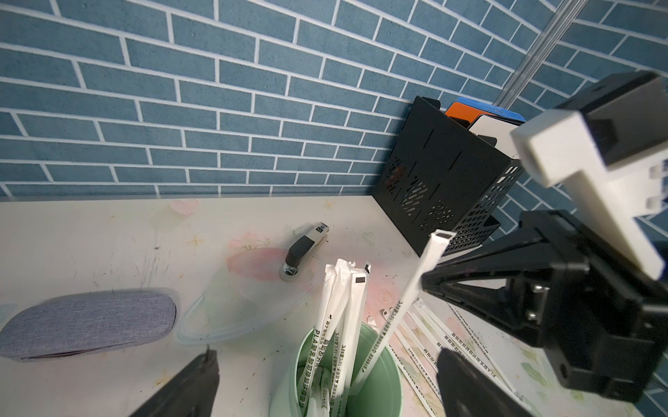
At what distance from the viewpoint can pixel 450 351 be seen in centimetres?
8.7

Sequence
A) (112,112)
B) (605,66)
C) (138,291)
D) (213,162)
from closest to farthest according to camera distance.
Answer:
1. (138,291)
2. (112,112)
3. (213,162)
4. (605,66)

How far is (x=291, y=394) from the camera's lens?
0.195 m

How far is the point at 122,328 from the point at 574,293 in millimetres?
427

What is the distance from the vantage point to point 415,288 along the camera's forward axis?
0.607 ft

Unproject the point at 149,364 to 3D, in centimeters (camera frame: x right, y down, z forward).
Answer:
(-22.3, 16.6, 29.5)

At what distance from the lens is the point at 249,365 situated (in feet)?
1.070

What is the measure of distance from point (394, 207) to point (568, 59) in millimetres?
541

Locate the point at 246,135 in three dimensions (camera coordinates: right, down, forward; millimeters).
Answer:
(-168, -172, 487)

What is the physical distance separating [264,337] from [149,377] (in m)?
0.143

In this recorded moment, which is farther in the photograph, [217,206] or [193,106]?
[217,206]

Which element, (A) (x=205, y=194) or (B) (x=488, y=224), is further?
(B) (x=488, y=224)

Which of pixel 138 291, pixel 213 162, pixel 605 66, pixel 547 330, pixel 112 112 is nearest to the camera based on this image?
pixel 547 330

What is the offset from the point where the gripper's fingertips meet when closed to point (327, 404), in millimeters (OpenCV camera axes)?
(1, 98, 109)

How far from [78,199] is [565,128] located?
2.104 feet

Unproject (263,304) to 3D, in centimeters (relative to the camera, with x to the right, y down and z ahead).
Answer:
(-10.5, 12.7, 39.0)

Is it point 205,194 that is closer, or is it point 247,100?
point 247,100

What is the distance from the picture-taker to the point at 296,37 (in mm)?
405

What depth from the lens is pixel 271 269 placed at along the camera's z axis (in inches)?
17.29

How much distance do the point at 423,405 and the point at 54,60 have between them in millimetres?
703

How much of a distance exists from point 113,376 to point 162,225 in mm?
234

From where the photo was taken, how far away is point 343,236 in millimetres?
555

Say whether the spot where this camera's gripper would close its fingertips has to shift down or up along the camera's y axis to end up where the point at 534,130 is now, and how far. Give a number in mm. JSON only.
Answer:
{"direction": "up", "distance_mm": 95}

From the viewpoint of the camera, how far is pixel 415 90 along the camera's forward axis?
22.60 inches

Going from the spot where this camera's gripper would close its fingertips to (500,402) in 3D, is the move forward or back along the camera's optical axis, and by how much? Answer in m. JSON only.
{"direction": "back", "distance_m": 0.032}

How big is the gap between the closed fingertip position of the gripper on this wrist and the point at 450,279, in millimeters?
111

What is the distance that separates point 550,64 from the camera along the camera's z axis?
613mm
